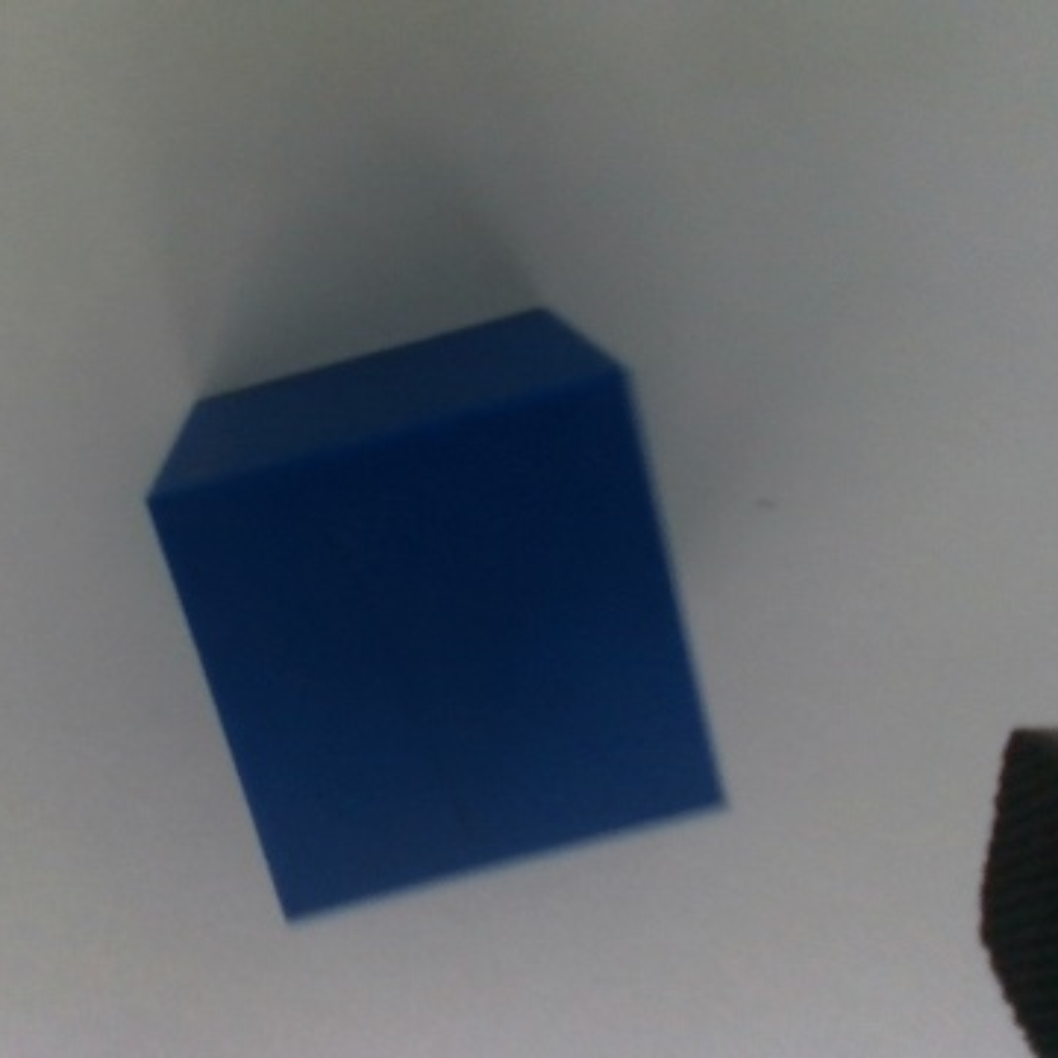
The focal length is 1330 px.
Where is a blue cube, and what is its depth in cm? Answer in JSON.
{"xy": [439, 639], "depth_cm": 13.9}
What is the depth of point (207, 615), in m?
0.137
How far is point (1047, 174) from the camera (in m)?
0.177
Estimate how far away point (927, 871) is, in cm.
20.7
